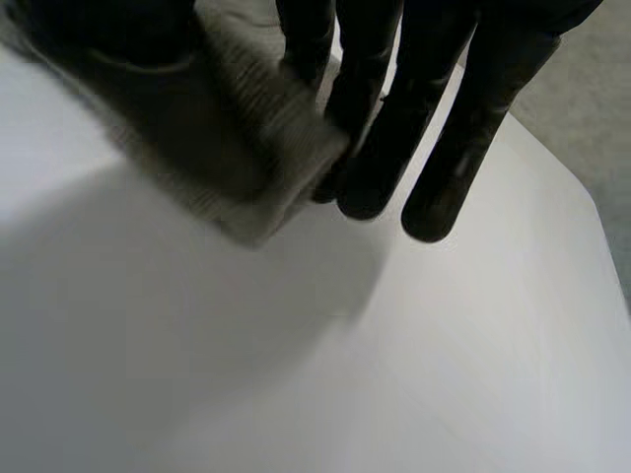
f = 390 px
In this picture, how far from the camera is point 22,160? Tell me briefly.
Point 22,160 has a depth from the camera of 0.112 m.
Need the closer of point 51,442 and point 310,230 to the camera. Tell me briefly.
Between point 51,442 and point 310,230, the lens is nearest to point 51,442.
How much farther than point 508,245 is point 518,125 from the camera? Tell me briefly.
With point 508,245 set to zero depth, point 518,125 sits at 0.278 m.
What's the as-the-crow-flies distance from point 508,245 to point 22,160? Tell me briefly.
The real-world distance between point 508,245 and point 22,160 is approximately 0.272 m.
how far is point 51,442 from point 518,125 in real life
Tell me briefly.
Point 51,442 lies at a distance from point 518,125 of about 0.611 m.
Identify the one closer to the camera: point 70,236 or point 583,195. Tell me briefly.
Of point 70,236 and point 583,195, the one in front from the camera's view is point 70,236.
